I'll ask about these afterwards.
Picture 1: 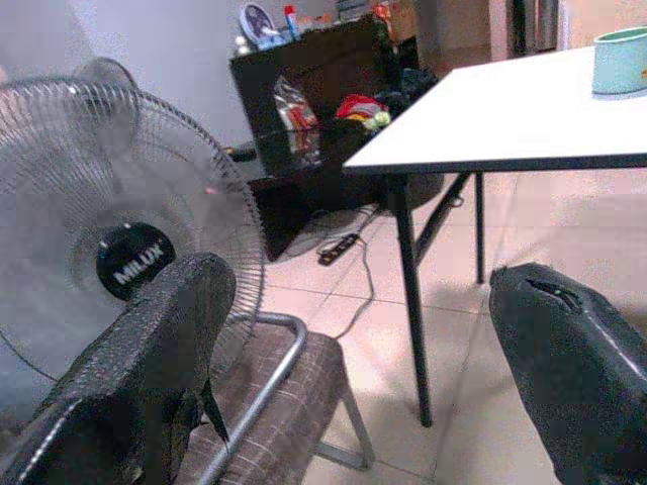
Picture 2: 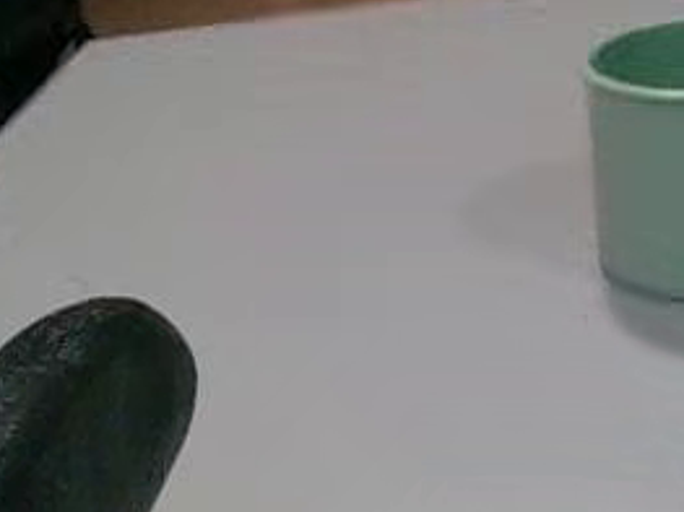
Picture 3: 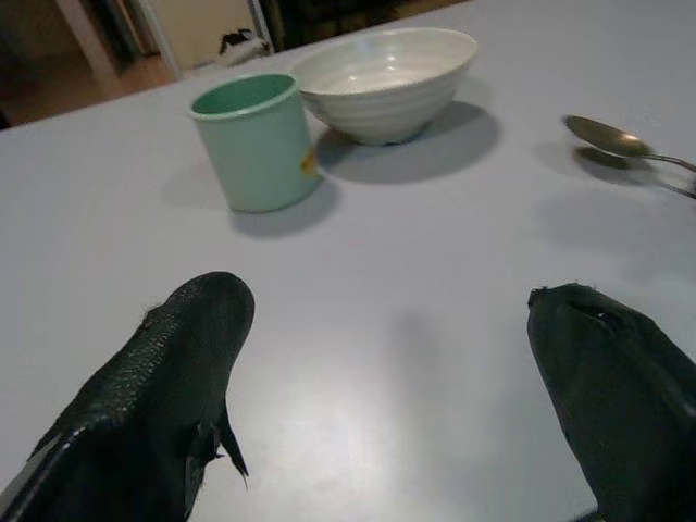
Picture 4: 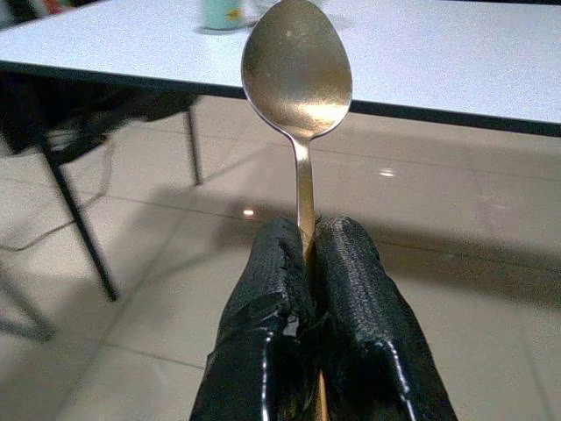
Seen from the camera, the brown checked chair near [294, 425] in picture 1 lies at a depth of 59.9 centimetres.
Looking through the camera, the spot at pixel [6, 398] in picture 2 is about 7.9 centimetres away.
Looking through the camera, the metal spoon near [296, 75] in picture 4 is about 12.4 centimetres away.
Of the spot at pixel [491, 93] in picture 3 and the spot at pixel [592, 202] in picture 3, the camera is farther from the spot at pixel [491, 93] in picture 3.
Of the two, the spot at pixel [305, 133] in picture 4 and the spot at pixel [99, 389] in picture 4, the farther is the spot at pixel [99, 389] in picture 4.
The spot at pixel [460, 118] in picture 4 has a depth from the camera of 35.5 centimetres.
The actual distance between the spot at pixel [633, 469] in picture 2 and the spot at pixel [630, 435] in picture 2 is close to 1.6 centimetres.
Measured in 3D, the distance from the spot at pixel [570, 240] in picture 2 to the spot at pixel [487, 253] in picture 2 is 3.4 centimetres.
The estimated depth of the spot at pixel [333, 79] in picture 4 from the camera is 12.8 centimetres.
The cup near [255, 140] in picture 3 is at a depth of 28.4 centimetres.
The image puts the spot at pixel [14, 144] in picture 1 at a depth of 38.6 centimetres.
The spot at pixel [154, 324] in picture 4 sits 89.6 centimetres from the camera.
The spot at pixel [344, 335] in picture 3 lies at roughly 23.1 centimetres from the camera.
